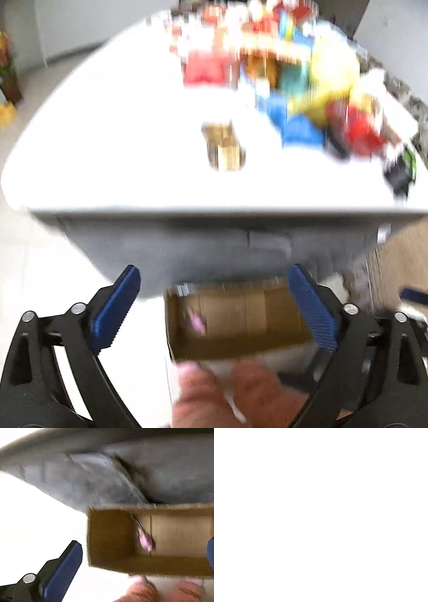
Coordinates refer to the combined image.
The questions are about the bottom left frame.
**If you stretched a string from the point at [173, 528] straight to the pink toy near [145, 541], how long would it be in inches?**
about 5.6 in

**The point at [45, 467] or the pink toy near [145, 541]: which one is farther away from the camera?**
the pink toy near [145, 541]

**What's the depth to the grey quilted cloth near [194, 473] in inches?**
about 11.5 in

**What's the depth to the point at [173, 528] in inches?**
about 29.9 in

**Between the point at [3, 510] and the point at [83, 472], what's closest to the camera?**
the point at [83, 472]

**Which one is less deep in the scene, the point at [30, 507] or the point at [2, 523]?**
the point at [30, 507]

